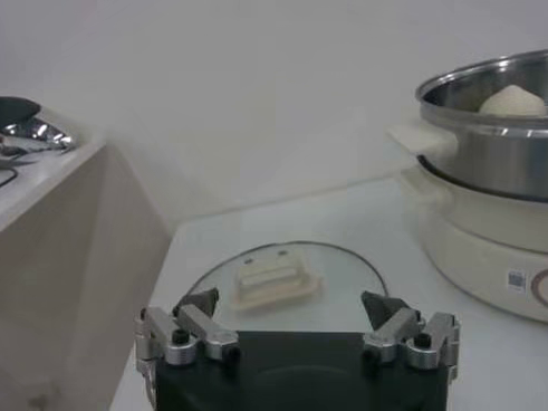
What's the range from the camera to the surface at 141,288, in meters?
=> around 0.821 m
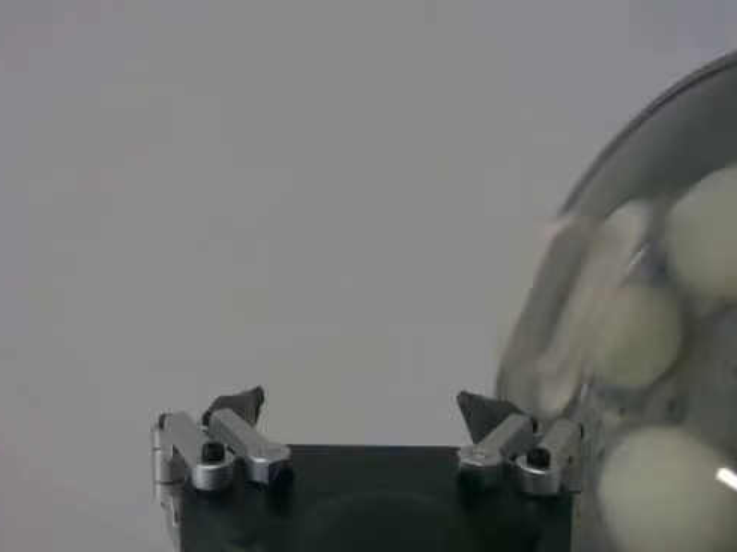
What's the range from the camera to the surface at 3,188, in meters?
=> around 0.527 m
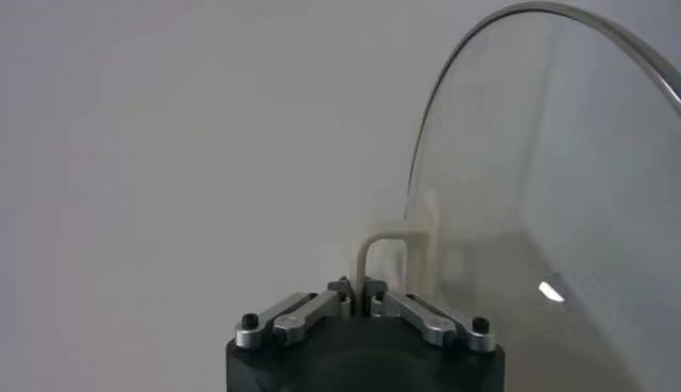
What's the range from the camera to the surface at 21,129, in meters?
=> around 0.491 m
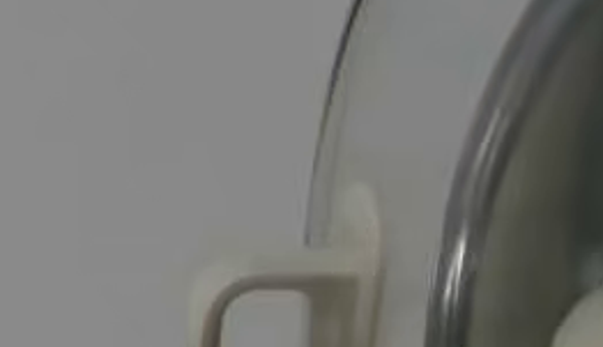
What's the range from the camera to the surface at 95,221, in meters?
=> around 0.474 m
